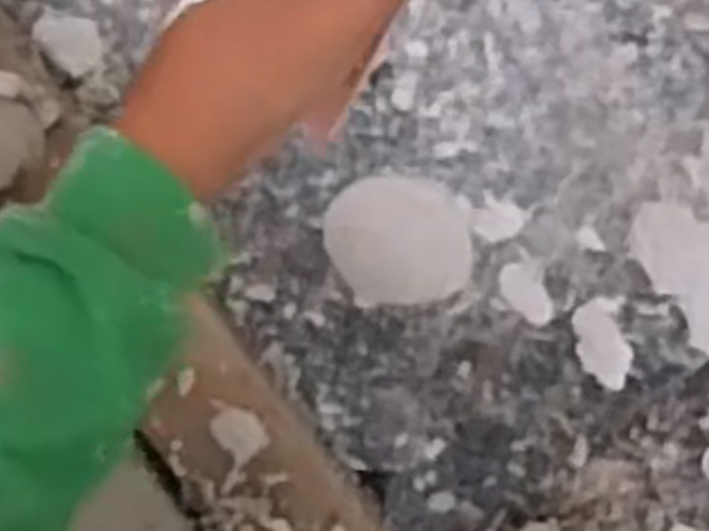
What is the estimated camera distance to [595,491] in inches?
30.25

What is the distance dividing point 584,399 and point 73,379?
1.280 feet

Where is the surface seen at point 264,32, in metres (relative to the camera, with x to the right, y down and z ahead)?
(-0.027, -0.070, 0.420)

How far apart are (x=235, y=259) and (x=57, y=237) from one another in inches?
13.77

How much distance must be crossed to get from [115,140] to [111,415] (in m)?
0.081

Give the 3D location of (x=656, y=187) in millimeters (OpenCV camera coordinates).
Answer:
(154, -40, 706)

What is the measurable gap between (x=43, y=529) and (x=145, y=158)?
4.39 inches

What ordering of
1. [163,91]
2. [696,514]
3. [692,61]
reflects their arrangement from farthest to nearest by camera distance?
[696,514], [692,61], [163,91]

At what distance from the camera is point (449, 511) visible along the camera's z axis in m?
0.748

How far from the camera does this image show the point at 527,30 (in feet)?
2.334

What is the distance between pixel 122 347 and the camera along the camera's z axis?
15.89 inches

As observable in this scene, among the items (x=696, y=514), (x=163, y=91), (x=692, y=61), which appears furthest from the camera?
(x=696, y=514)

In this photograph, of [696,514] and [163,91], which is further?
[696,514]

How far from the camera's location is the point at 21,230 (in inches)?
16.14

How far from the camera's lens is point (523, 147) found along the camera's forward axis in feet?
2.362

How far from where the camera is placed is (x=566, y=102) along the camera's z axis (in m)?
0.714

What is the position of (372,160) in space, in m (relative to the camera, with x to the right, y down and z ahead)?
(0.010, -0.055, 0.731)

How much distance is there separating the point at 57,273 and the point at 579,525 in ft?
1.491

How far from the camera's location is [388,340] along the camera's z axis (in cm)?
74.2

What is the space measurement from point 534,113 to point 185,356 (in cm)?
21.8

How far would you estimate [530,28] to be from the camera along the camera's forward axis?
0.711 m
